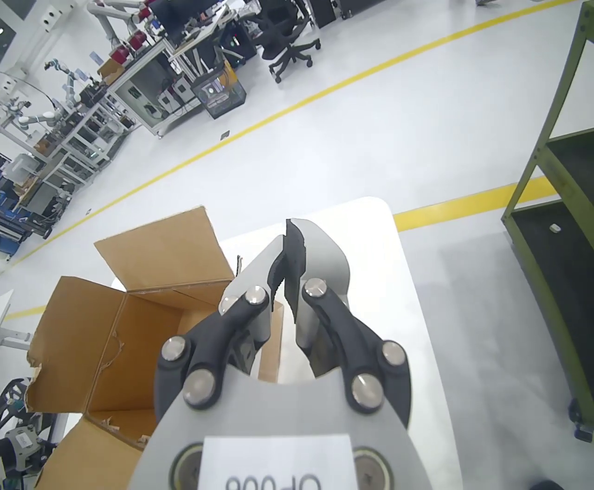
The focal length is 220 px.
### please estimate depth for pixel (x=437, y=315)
Roughly 82.0 centimeters from the viewpoint.

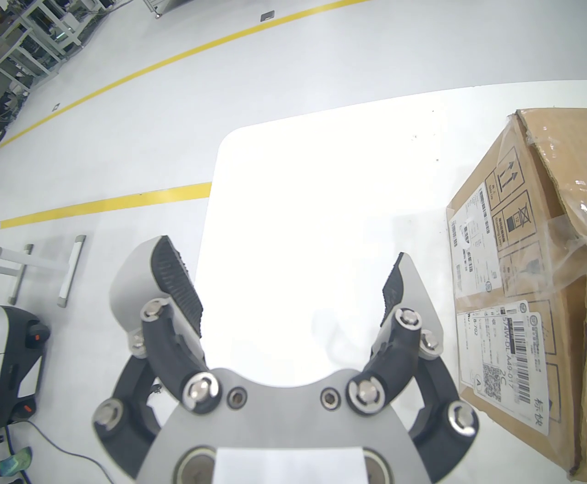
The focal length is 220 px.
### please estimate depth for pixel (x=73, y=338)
Roughly 120.4 centimeters from the viewpoint.

